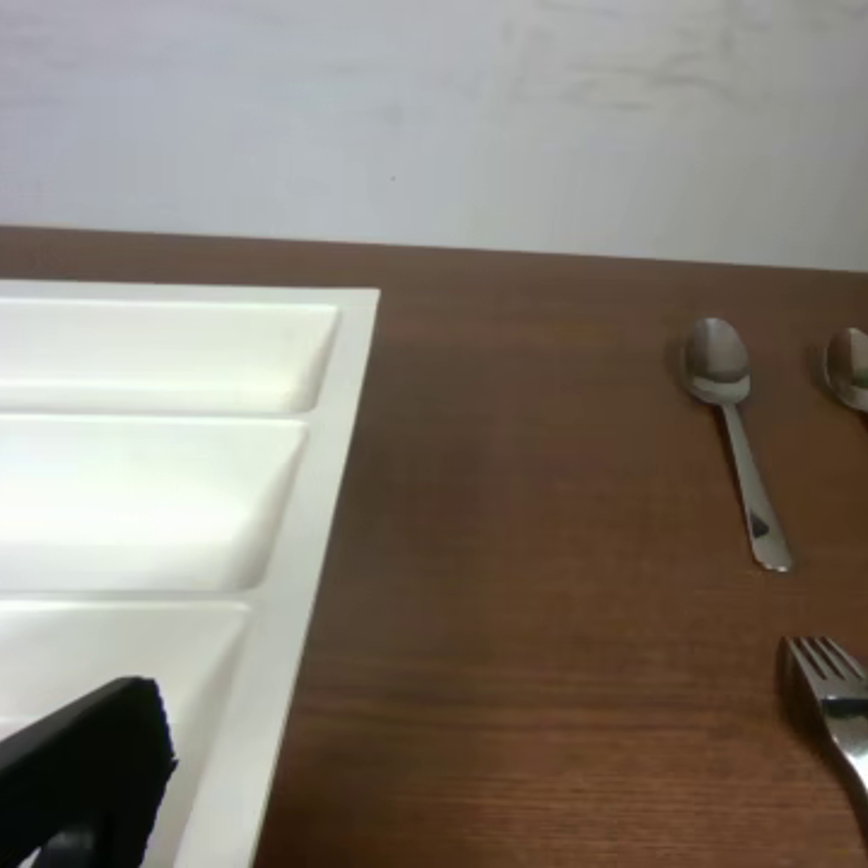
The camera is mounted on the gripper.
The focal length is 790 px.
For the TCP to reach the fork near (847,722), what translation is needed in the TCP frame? right: 10.7 cm, down: 13.1 cm and forward: 13.1 cm
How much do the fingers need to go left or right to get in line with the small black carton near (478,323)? not in frame
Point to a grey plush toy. not in view
